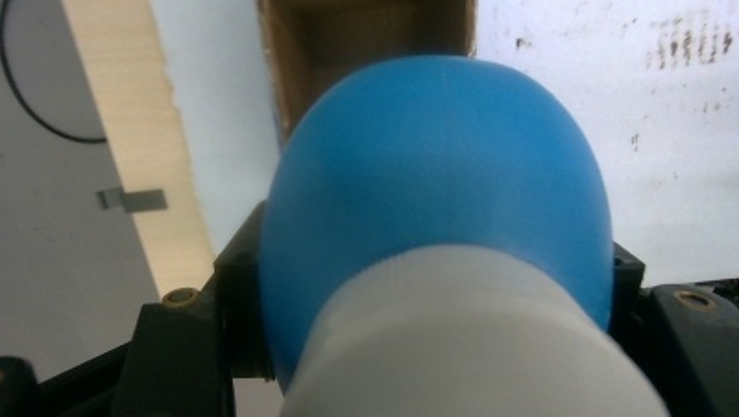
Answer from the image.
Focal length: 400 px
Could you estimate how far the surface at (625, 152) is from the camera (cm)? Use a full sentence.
The depth of the surface at (625, 152) is 37 centimeters.
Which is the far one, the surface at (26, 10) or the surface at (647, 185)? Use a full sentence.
Between the surface at (26, 10) and the surface at (647, 185), the greater distance from the camera belongs to the surface at (26, 10).
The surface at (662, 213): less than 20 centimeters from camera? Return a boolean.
False
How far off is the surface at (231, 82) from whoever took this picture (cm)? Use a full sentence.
Looking through the camera, the surface at (231, 82) is about 35 centimeters away.
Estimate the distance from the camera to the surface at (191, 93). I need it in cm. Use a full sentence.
Relative to the camera, the surface at (191, 93) sits at a depth of 35 centimeters.
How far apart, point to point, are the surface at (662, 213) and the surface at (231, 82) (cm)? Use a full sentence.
Measured point to point, the surface at (662, 213) and the surface at (231, 82) are 43 centimeters apart.
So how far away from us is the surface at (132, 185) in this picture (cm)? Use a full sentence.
The distance from the camera to the surface at (132, 185) comes out to 40 centimeters.
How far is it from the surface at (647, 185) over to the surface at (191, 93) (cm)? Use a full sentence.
Measured point to point, the surface at (647, 185) and the surface at (191, 93) are 43 centimeters apart.
